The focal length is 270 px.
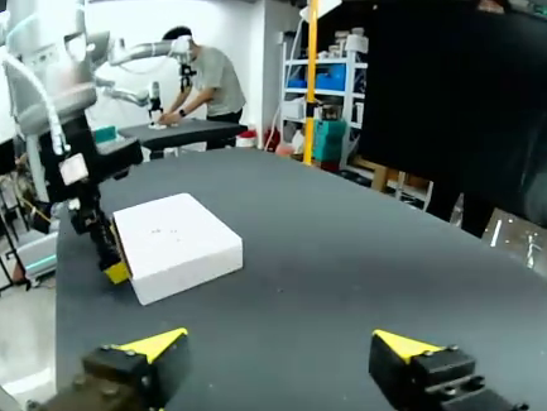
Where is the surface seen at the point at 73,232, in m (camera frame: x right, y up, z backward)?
(-0.397, -0.041, -0.416)

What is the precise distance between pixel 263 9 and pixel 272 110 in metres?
1.588

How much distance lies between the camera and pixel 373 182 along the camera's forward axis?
2520mm

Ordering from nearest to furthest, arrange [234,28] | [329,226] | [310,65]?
1. [329,226]
2. [310,65]
3. [234,28]

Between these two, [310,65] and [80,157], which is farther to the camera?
[310,65]

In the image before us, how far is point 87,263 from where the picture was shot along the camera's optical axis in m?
0.330

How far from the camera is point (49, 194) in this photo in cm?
20.4

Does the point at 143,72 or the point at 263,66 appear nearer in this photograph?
the point at 143,72

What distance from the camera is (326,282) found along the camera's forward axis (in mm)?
323

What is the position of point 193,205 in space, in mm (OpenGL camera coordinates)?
(-130, 1, -420)

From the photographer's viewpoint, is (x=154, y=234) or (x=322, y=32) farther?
(x=322, y=32)

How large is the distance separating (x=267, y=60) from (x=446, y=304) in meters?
3.815

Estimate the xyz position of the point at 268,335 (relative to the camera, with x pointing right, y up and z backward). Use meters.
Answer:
(-0.005, -0.130, -0.243)

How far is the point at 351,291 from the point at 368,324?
2.20 inches

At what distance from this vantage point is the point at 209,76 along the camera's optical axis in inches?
68.74

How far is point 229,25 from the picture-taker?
9.932ft

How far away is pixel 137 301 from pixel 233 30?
150.69 inches

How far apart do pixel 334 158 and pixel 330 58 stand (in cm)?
128.9

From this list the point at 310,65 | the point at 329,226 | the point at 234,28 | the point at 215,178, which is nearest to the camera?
the point at 329,226

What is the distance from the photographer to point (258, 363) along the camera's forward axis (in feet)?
0.691

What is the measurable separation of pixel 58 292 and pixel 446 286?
1.814 ft

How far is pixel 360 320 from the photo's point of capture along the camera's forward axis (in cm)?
26.1

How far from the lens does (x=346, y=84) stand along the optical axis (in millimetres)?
2736
